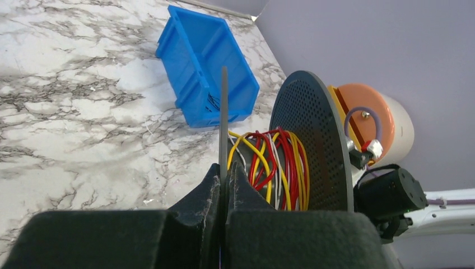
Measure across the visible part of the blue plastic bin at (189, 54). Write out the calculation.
Real size: about 17.7 cm
Edge pixels: (170, 81), (238, 46)
Size in pixels = sqrt((238 - 170)^2 + (81 - 46)^2) = 76 px
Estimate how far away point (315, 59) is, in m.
0.846
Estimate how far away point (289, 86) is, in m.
0.200
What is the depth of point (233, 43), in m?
0.566
